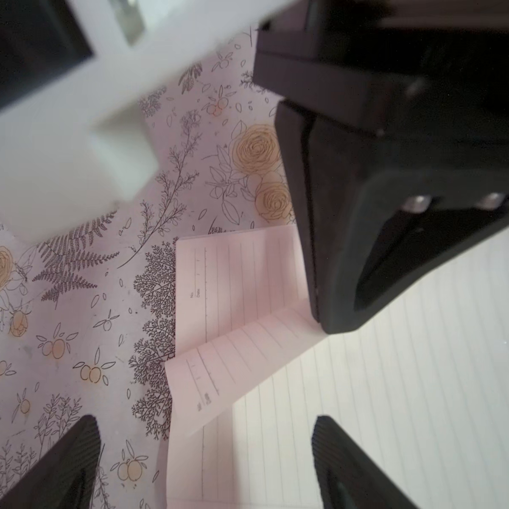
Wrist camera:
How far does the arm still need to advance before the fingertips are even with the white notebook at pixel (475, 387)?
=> ~3.4 centimeters
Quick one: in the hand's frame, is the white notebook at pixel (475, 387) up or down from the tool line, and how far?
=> Down 2.3 centimeters
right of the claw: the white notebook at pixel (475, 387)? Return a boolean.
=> True
